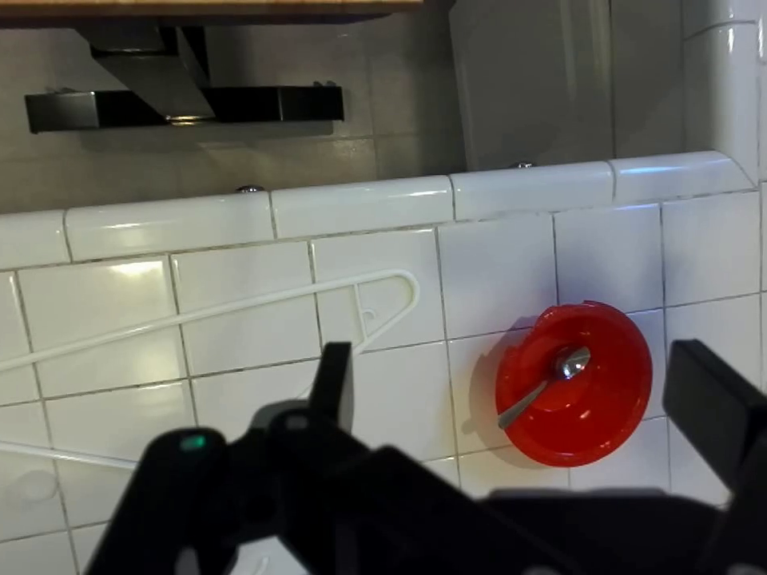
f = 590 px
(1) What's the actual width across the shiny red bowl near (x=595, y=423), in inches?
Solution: 6.0 inches
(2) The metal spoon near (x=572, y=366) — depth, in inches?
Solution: 21.3 inches
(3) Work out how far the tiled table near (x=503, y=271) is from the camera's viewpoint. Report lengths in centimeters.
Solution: 52.3 centimeters
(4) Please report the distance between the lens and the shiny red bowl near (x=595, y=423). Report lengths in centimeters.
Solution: 53.9 centimeters
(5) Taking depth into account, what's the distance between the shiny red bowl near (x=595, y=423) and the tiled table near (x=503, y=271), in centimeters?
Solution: 16.6 centimeters
